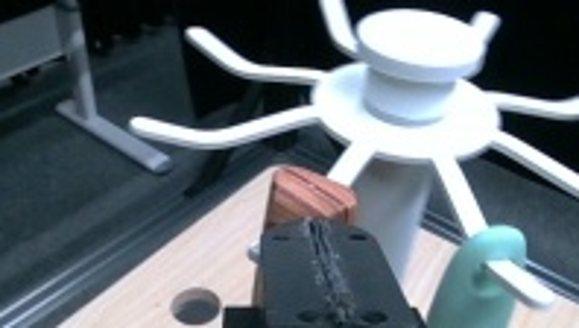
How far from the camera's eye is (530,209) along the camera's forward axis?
1.74m

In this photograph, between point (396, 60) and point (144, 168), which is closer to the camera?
point (396, 60)

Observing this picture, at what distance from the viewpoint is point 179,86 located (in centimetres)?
230.0

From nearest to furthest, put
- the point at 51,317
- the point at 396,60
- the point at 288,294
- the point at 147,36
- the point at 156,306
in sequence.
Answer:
1. the point at 288,294
2. the point at 396,60
3. the point at 156,306
4. the point at 51,317
5. the point at 147,36

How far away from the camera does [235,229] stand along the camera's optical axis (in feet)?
2.33

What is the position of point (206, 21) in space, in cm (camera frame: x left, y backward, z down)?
(23.8, -183.4, -39.6)

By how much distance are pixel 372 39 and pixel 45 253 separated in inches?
64.18

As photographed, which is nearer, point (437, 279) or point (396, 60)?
point (396, 60)

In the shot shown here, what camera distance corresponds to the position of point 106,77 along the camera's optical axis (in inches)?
91.59

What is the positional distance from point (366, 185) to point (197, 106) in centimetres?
173.4

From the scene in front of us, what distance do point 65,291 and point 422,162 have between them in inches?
60.00

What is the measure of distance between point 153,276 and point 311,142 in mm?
1431

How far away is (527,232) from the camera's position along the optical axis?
65.50 inches

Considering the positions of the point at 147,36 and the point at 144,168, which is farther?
the point at 147,36

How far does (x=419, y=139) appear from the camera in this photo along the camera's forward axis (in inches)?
5.16

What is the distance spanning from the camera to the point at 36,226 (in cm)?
168.0

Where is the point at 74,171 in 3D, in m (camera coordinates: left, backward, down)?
(0.645, -1.881, 0.022)

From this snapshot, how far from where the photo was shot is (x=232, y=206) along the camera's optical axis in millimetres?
741

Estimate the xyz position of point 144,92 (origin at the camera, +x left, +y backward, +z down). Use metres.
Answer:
(0.513, -2.253, -0.249)

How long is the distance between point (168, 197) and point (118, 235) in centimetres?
19.8

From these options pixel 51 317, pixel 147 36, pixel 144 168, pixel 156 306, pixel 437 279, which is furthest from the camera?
pixel 147 36

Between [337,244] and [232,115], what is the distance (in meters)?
1.86

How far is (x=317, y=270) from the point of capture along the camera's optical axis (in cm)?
9.6
